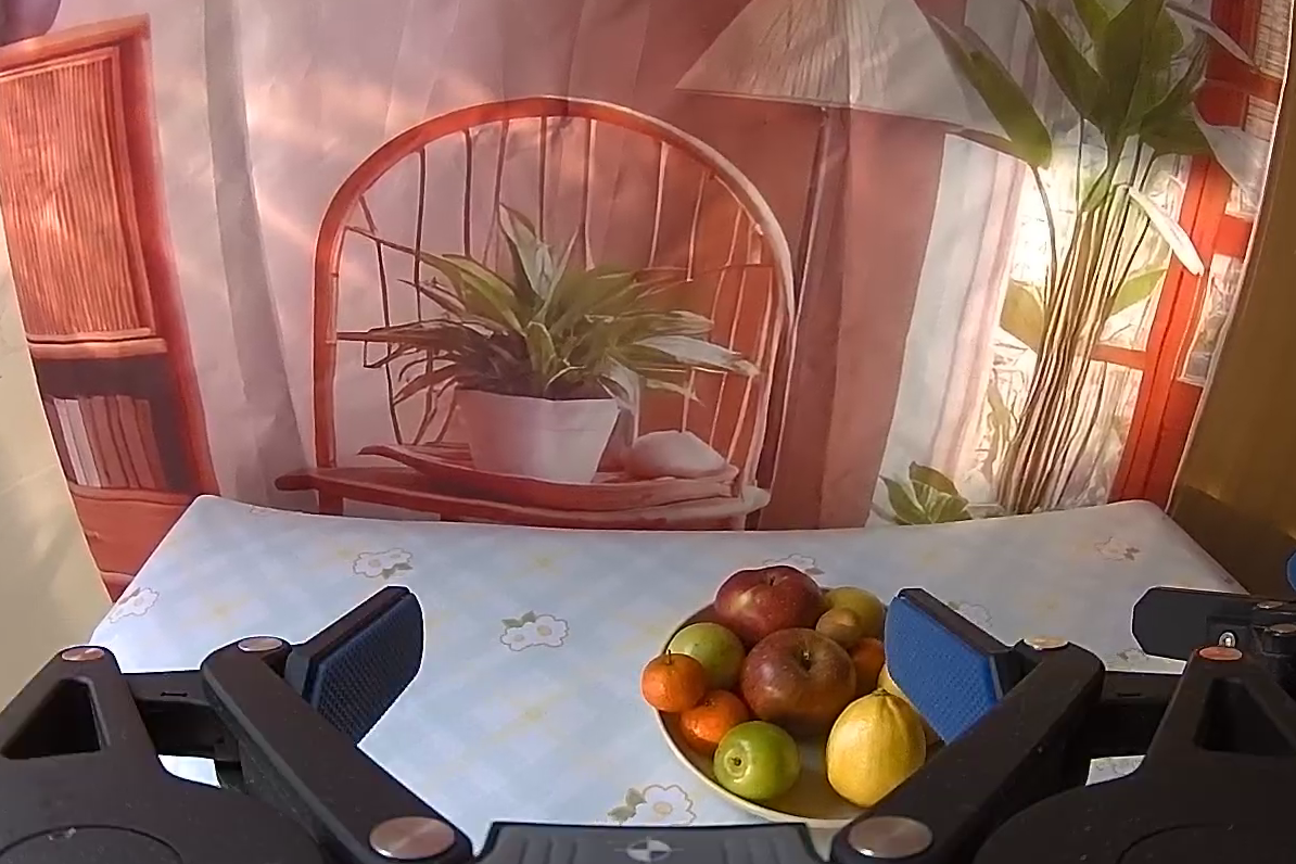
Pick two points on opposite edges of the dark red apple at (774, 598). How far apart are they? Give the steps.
Real size ≈ 7.0 cm
Opposite edges: (711, 619), (817, 585)
Size in the image = √((817 - 711)² + (619 - 585)²) = 111 px
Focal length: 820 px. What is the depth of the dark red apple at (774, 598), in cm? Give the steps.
Distance from the camera = focal length × real size / size in the image = 820 × 7.0 / 111 = 51.7 cm
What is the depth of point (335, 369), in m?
0.681
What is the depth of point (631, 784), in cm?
42.2
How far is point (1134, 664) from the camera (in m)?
0.498
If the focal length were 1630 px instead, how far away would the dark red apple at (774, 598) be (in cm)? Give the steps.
Distance from the camera = focal length × real size / size in the image = 1630 × 7.0 / 111 = 102.8 cm
